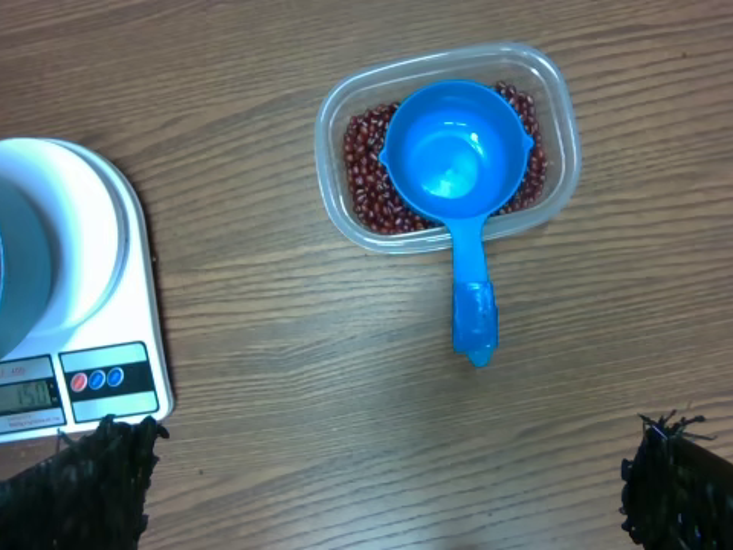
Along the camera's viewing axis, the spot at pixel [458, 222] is 29.0 cm out.
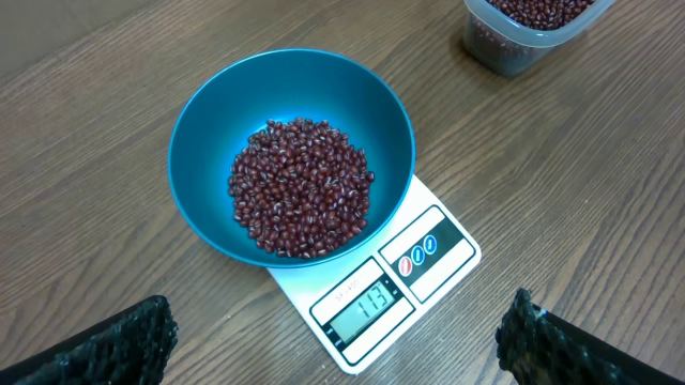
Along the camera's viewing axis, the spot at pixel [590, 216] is 32.4 cm out.
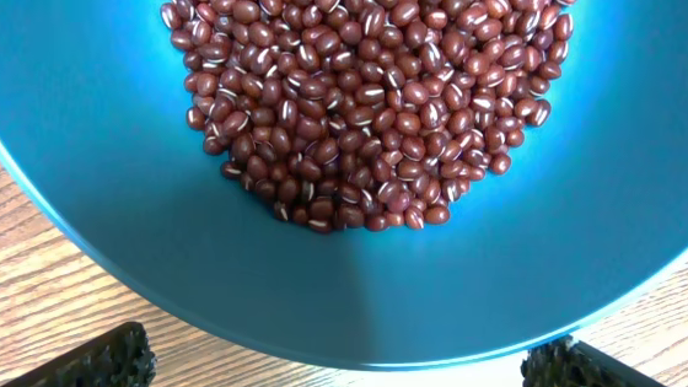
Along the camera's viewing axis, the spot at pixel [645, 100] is 10.5 cm out.
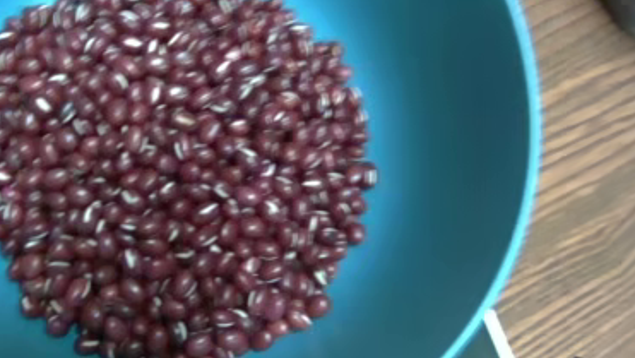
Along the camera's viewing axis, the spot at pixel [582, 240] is 26.9 cm out.
